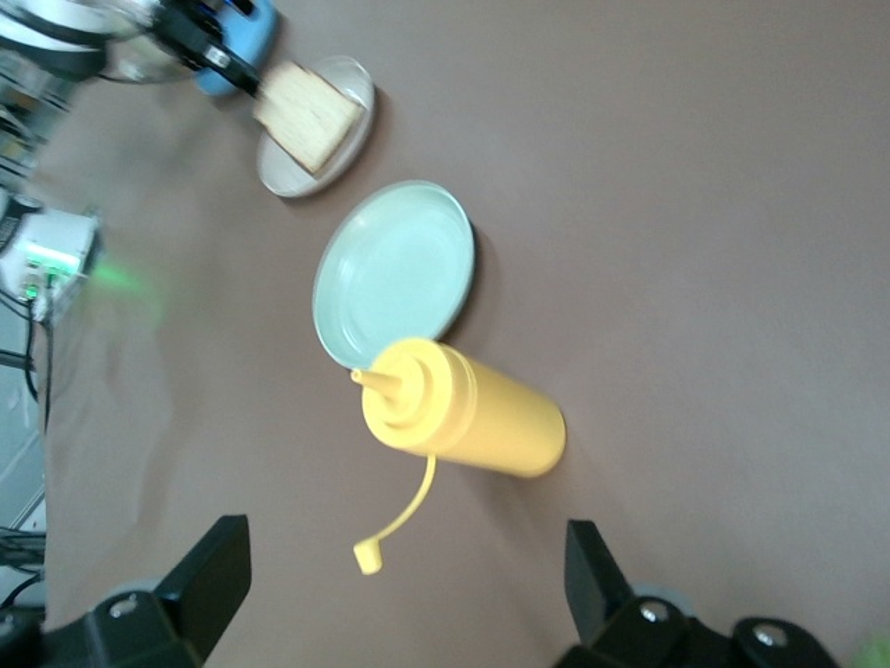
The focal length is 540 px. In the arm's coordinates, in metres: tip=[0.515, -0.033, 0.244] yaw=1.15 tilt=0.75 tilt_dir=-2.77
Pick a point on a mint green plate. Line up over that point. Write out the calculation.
Mint green plate: pixel (394, 277)
Spot straight below the gripper: (635, 539)
Gap right in the image ≈ -0.206 m
Gap up in the image ≈ 0.256 m
Image right, in the arm's axes = (cos(yaw), sin(yaw)) = (cos(1.15), sin(1.15)) = (0.408, 0.913)
Image up, in the arm's axes = (-sin(yaw), cos(yaw)) = (-0.913, 0.408)
Move = gap right × image right + gap up × image up = -0.206 × (0.408, 0.913) + 0.256 × (-0.913, 0.408) = (-0.318, -0.084) m
Target = tip + move = (0.515, -0.033) + (-0.318, -0.084) = (0.197, -0.117) m
Distance to move = √((-0.318)² + (-0.084)²) = 0.329 m
Lined up already (within 0.02 m)? 0.329 ≥ 0.02, so no
